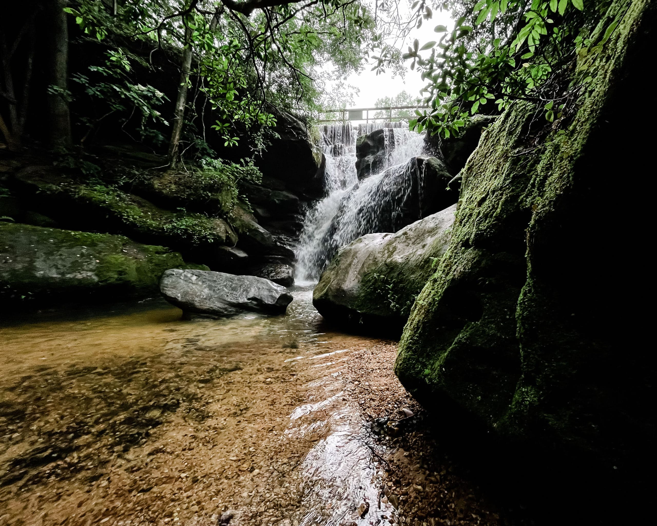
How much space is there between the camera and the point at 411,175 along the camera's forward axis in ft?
28.8

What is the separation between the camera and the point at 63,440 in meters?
1.53

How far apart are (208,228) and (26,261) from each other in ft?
12.6

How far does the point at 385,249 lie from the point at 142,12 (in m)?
3.93

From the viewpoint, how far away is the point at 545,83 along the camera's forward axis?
1.43 meters

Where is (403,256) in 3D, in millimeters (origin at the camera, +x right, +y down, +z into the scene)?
(1160, -101, 3734)

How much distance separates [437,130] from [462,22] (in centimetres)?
45

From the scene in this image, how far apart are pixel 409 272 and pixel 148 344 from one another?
3.68 metres

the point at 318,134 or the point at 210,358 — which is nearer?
the point at 210,358

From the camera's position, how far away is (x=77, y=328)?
12.5 feet

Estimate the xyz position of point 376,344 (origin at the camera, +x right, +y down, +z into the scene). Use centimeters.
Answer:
(67, 113, 338)

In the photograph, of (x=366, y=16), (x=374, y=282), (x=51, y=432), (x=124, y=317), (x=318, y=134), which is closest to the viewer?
(x=51, y=432)

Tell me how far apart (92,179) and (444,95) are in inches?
352

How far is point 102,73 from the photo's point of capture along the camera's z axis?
22.6 ft

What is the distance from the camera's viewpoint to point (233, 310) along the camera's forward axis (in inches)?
196

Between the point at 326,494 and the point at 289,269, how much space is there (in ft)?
30.7

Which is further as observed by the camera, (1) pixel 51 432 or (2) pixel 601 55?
(1) pixel 51 432

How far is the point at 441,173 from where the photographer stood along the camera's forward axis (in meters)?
7.79

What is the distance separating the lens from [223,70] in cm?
299

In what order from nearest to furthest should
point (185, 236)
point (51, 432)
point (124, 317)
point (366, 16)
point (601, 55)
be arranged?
point (601, 55), point (51, 432), point (366, 16), point (124, 317), point (185, 236)

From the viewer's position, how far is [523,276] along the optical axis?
1331 millimetres

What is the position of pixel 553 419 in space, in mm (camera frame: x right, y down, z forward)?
(934, 648, 1001)

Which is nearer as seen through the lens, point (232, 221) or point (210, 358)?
point (210, 358)
